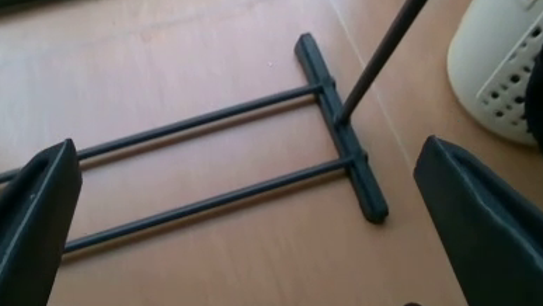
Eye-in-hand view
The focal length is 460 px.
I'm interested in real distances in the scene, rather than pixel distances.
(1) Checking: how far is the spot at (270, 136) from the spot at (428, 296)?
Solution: About 39.6 centimeters
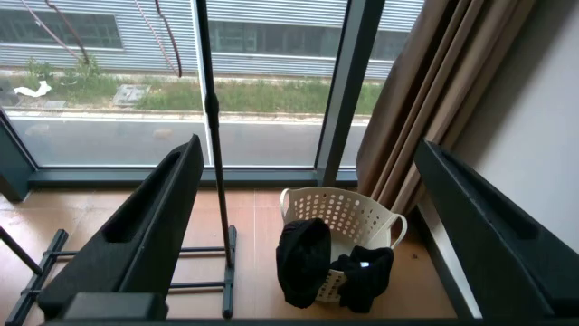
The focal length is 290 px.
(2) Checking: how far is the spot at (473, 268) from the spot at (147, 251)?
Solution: About 11.7 centimeters
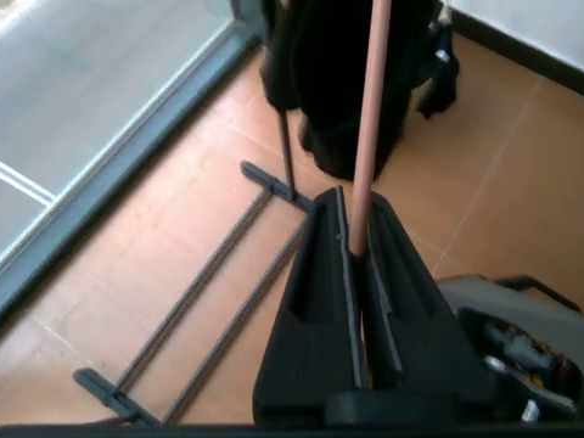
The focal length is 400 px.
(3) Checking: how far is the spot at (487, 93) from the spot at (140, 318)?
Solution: About 138.8 centimeters
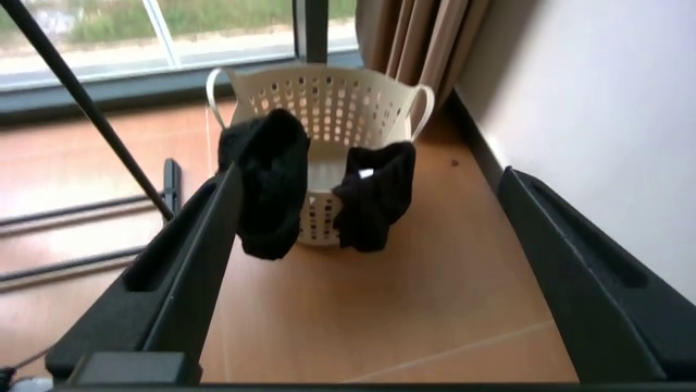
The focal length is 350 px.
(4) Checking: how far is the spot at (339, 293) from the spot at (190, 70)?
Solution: About 98.9 centimeters
